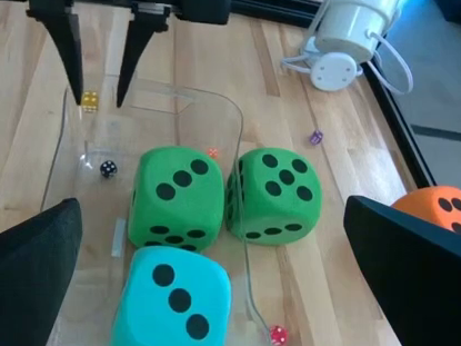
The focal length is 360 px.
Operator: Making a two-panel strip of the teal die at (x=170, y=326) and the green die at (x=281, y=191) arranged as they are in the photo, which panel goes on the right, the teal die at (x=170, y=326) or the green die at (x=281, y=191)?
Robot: The green die
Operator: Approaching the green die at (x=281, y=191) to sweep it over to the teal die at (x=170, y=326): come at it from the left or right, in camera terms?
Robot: Right
